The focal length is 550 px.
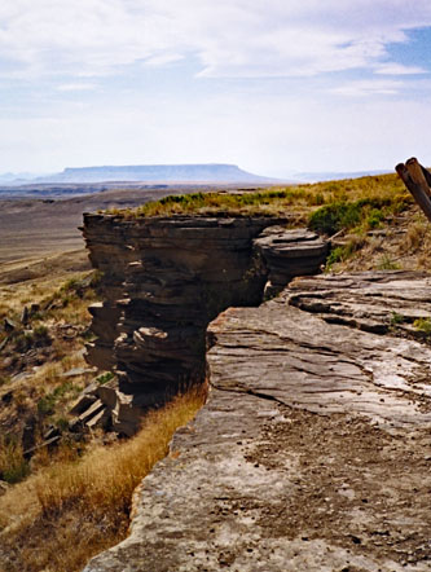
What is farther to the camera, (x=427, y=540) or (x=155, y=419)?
(x=155, y=419)

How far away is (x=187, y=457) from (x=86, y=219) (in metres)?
14.6

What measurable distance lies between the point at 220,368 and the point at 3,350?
20.6 meters

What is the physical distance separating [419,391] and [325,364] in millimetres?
1045

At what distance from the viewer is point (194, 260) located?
14.8 meters

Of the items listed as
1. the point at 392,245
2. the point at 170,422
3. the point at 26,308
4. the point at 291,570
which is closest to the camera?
the point at 291,570

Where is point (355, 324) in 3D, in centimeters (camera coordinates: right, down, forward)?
(168, 46, 653)

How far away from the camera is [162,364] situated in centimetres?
1533

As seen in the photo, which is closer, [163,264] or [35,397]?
[163,264]

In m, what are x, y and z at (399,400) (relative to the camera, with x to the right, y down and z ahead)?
(1.57, 0.98, 4.66)

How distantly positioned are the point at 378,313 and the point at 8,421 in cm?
1548

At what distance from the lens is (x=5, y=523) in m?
11.0

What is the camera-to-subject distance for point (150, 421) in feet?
37.7

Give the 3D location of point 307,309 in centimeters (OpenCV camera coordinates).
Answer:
(125, 32, 739)

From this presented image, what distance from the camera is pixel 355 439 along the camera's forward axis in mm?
4135

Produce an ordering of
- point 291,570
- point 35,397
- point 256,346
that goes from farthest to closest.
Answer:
point 35,397
point 256,346
point 291,570

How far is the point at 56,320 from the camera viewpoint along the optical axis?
2583cm

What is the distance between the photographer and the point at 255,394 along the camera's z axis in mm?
5081

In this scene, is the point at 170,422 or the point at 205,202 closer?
the point at 170,422

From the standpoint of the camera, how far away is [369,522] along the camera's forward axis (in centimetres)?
314

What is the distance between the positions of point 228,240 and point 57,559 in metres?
8.37

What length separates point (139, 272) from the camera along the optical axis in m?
15.9

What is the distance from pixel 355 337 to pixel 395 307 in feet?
2.81
